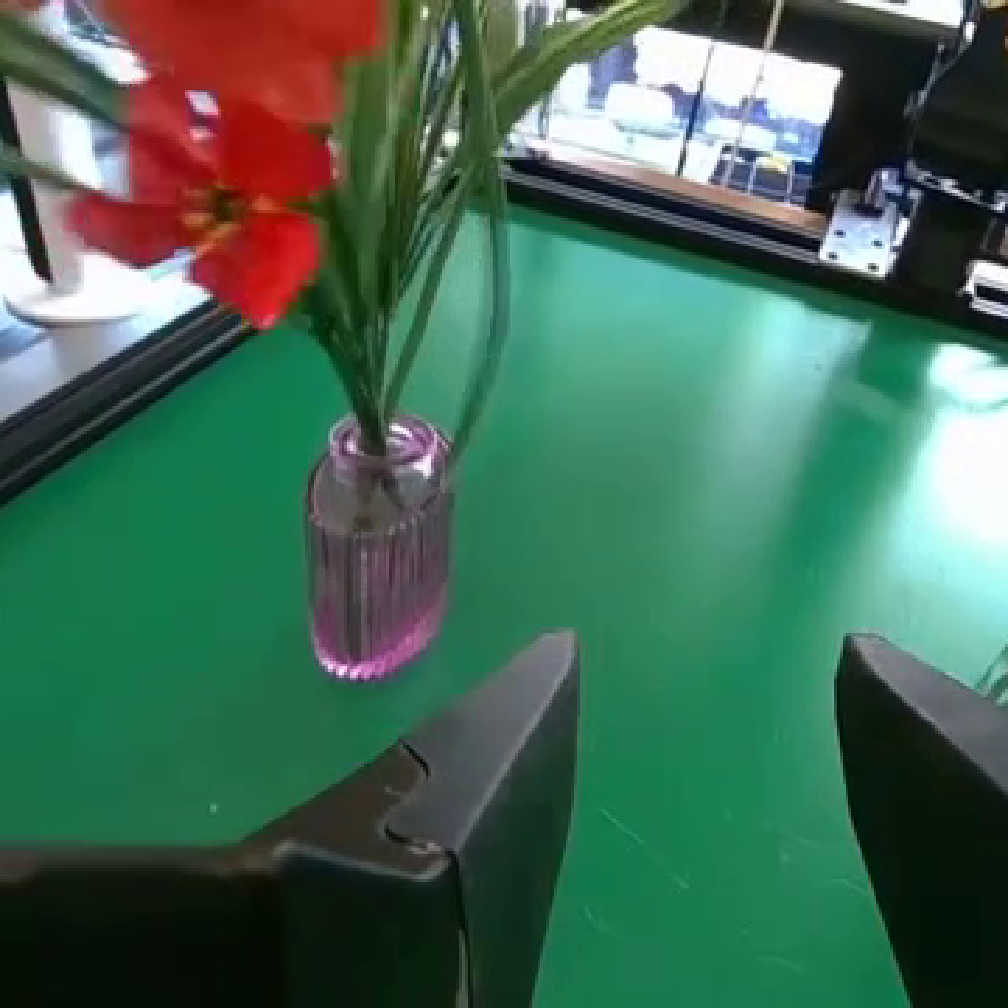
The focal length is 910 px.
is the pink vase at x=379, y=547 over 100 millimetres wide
no
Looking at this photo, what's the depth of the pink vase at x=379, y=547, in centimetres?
28.9
